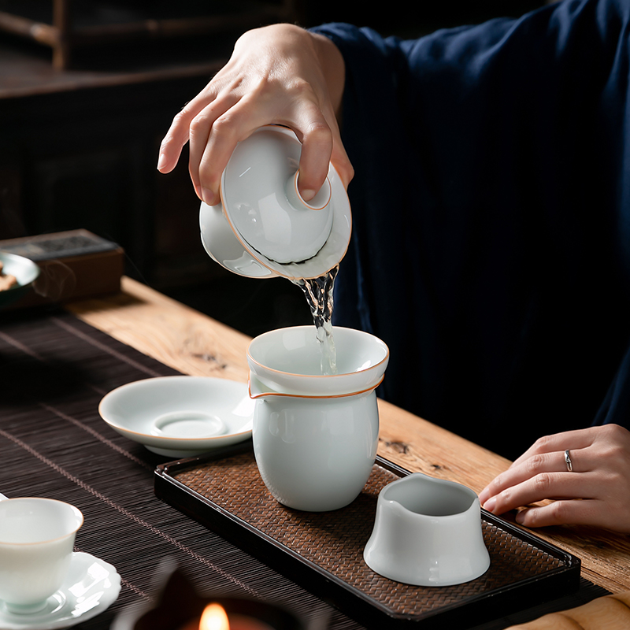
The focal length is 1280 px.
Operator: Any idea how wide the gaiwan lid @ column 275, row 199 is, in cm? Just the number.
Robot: 7.8
